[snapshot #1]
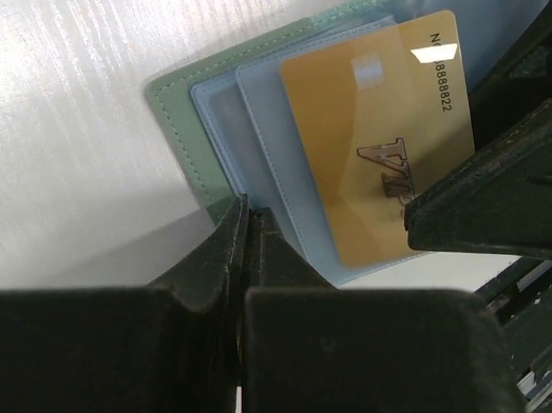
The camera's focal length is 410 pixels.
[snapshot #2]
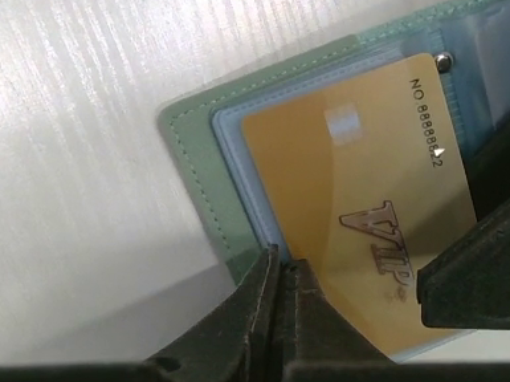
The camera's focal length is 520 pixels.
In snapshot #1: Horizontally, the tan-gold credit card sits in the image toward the right.
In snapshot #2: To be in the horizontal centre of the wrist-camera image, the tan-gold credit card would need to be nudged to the left.
